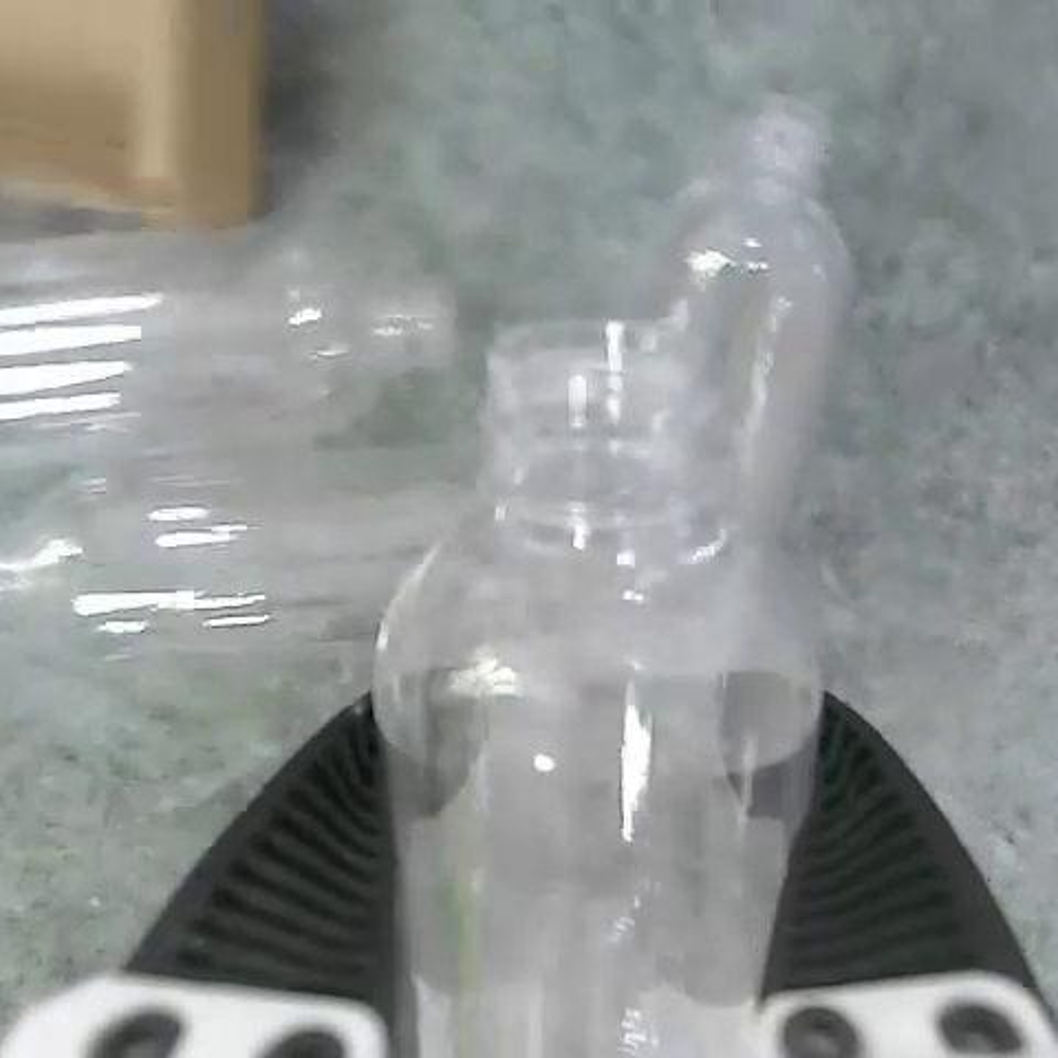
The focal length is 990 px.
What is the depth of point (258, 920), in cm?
8.5
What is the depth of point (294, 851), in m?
0.09
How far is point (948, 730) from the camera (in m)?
0.25
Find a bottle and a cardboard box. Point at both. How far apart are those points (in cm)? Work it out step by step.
Bottle: pixel (750, 274), depth ≈ 22.4 cm
Cardboard box: pixel (102, 104), depth ≈ 20.0 cm
Difference in the image plane ≈ 13.6 cm
Depth difference = 22.4 - 20.0 = 2.4 cm
Distance = sqrt(difference in the image plane^2 + depth difference^2) = sqrt(13.6^2 + 2.4^2) = 13.8 cm
